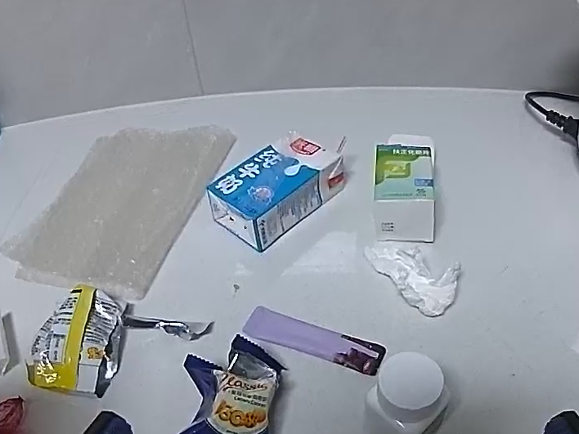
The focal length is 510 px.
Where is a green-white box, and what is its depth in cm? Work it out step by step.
Position in the image: (404, 188)
Edge pixels: (373, 189), (435, 189)
Size in pixels = 435 − 373 = 62 px
Physical size ≈ 5.0 cm
Depth = focal length × physical size / size in pixels = 510 × 5.0 / 62 = 41.1 cm
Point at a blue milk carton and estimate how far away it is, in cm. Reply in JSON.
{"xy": [278, 197], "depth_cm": 40.7}
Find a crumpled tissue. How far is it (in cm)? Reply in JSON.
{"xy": [417, 279], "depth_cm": 39.0}
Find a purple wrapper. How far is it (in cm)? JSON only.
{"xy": [311, 341], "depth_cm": 36.6}
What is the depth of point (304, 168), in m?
0.431
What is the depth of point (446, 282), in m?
0.376
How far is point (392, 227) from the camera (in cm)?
41.4
